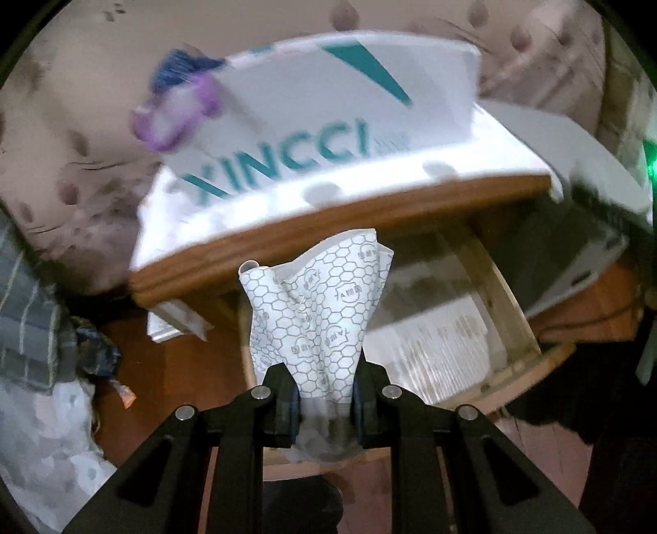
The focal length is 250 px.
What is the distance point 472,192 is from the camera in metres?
0.185

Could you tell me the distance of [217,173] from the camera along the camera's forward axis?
0.591ft

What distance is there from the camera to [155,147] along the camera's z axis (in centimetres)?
14.2

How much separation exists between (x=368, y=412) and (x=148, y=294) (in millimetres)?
207

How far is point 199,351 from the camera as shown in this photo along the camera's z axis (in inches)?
25.36

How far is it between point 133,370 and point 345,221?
873 mm

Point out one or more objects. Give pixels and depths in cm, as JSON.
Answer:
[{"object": "open drawer", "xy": [508, 312], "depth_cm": 28.0}, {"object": "underwear", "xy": [316, 312], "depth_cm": 10.1}]

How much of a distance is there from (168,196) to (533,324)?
763 millimetres

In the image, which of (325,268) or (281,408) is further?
(325,268)

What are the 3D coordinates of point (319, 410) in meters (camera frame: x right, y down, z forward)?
(-0.003, 0.048, 0.084)

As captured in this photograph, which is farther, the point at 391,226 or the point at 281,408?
the point at 391,226

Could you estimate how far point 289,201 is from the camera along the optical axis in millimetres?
191

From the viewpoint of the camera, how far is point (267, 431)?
63mm

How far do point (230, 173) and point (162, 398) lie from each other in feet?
2.355

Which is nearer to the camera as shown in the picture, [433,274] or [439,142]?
[439,142]

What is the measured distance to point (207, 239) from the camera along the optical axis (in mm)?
183

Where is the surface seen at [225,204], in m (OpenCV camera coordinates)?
(-0.089, -0.065, 0.203)

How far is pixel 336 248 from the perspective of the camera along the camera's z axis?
11.1 cm
